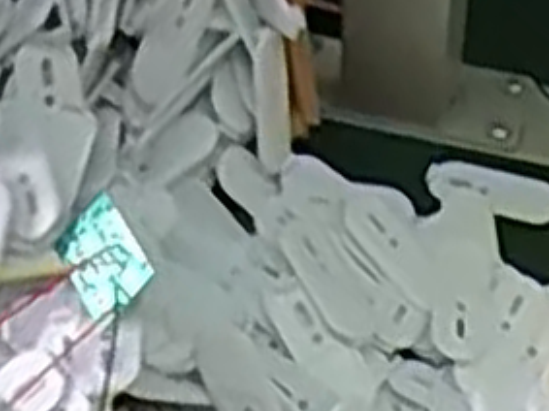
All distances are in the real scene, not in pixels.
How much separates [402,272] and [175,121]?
0.295 feet

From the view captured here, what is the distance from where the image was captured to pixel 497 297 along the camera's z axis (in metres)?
0.46

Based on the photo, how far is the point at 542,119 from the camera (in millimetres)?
518

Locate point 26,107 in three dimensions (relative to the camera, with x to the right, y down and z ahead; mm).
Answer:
(-76, -30, 435)

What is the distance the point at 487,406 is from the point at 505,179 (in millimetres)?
100

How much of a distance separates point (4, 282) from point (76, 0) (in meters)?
0.09

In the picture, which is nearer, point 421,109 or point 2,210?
point 2,210

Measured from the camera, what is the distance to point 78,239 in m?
0.42

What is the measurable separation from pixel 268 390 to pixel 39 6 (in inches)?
5.43

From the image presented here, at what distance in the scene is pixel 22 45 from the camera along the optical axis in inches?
17.20

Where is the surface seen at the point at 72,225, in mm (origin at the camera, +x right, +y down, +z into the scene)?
(-60, 6, 421)

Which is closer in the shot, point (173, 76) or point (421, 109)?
point (173, 76)

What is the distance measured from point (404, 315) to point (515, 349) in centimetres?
3.8

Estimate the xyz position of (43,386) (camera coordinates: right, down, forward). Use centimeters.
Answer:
(-6.6, 5.2, 40.2)

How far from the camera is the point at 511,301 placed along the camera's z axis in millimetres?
462

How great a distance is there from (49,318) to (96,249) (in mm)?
25

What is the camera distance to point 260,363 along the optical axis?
0.44 meters

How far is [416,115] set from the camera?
521mm

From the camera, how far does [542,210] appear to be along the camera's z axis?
0.49 m

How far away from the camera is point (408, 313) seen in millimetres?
457
